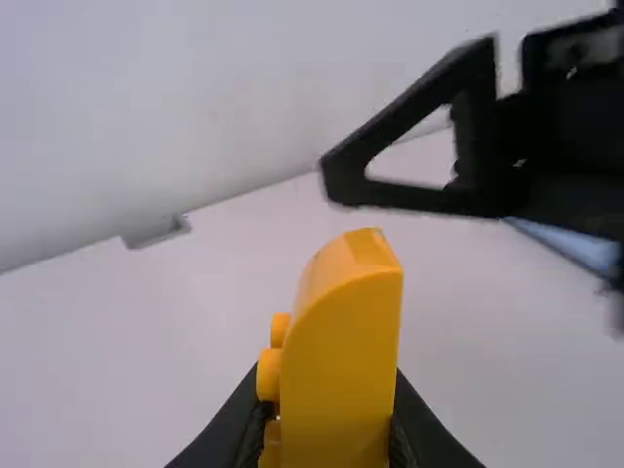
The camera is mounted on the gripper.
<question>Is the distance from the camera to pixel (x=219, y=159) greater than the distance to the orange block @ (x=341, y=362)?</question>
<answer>yes</answer>
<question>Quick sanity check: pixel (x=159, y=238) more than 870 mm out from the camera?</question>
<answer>no</answer>
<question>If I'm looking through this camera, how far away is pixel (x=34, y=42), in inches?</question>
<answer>11.1 in</answer>
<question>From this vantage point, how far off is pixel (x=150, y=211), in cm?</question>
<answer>42.1 cm</answer>
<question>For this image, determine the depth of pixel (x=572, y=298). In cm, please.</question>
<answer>39.4 cm</answer>
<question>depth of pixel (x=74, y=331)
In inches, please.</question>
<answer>11.8 in</answer>
